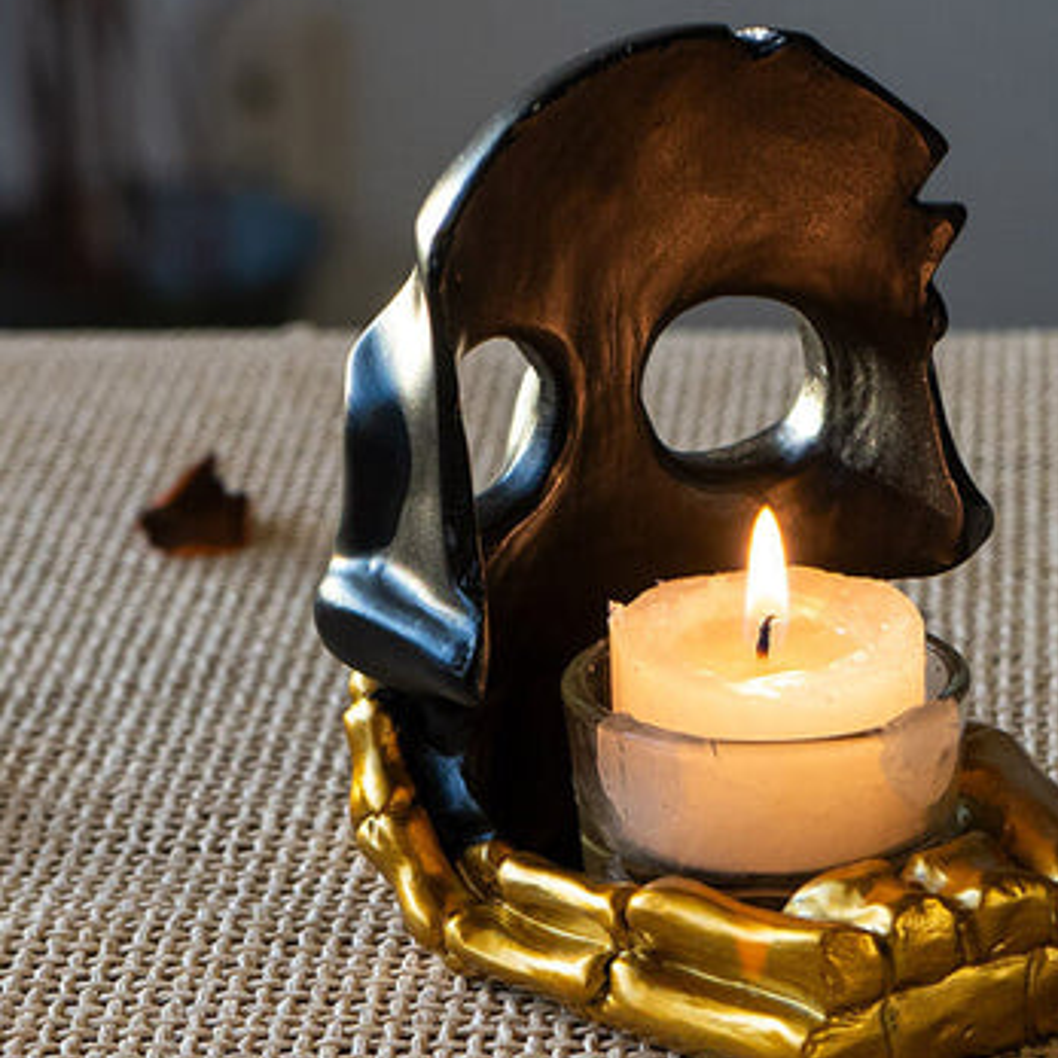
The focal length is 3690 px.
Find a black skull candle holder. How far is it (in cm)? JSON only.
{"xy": [647, 513], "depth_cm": 50.7}
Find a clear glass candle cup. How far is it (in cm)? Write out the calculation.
Position in the image: (757, 788)
Opposite edges: (577, 797), (952, 779)
Span in the image = sqrt((952 - 577)^2 + (797 - 779)^2) = 375 px
Real span ≈ 4.8 cm
Distance from the camera = focal length * real span / span in the image = 3690 * 4.8 / 375 = 47.2 cm
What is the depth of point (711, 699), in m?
0.469
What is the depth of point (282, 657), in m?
0.607
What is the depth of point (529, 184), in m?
0.467
